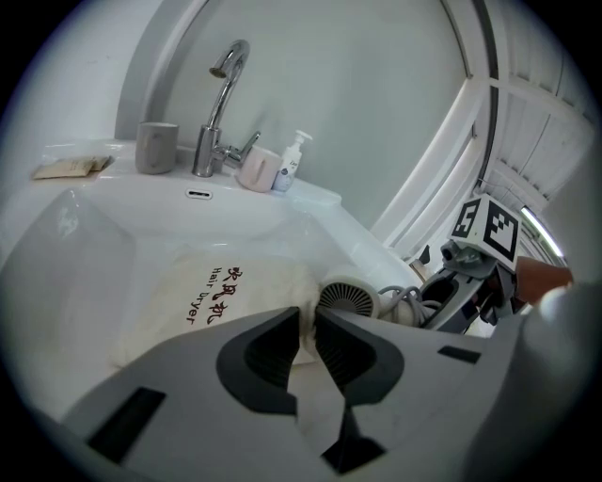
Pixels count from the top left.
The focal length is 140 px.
> Estimate the distance between the camera and the pump bottle near column 293, row 161. Answer in metres. Format: JSON
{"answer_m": 0.341}
> Report the point-to-point distance between the surface at column 268, row 175 and the pump bottle near column 293, row 161. Answer in metres. Format: JSON
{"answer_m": 0.083}
> How far away does the surface at column 268, row 175 sit from the point where this was shot, in metres? Format: JSON
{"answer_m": 0.308}
> Is the surface at column 339, row 239 located more distant from the camera compared to the surface at column 396, row 220? Format: JSON
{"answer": false}
> Let me know the depth of the surface at column 435, row 225. Answer in metres. Format: JSON
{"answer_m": 2.029}
